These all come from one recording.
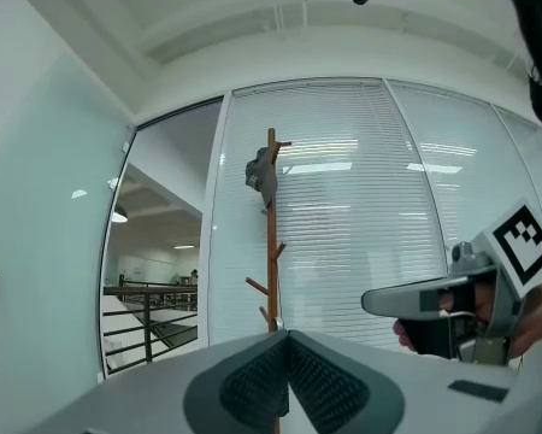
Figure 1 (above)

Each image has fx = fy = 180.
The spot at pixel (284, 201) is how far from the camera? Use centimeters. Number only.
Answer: 80.7
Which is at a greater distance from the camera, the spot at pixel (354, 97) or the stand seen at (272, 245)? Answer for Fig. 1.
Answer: spot at pixel (354, 97)
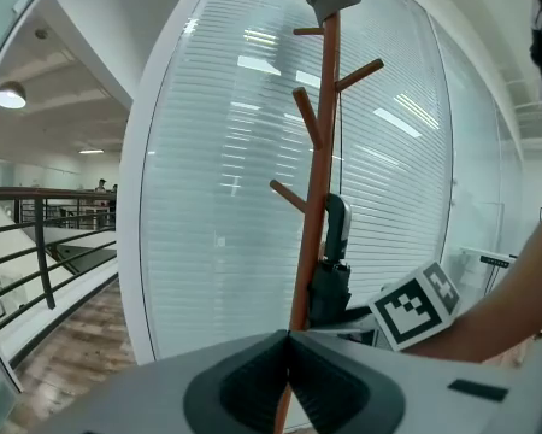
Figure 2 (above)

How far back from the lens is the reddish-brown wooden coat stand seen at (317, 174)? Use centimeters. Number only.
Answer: 27.0
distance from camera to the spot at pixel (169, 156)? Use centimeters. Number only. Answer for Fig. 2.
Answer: 35.6
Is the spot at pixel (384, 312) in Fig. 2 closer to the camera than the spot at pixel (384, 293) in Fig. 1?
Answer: No.
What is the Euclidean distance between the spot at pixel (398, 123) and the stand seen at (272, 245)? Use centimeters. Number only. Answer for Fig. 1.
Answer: 96.0
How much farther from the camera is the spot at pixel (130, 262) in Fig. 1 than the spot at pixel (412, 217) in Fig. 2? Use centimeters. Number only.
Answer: 243.7
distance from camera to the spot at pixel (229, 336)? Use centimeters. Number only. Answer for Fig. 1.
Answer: 65.5
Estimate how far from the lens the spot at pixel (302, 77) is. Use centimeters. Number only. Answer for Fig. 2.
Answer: 41.1
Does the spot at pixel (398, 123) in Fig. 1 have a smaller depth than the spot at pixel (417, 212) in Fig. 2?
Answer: No.
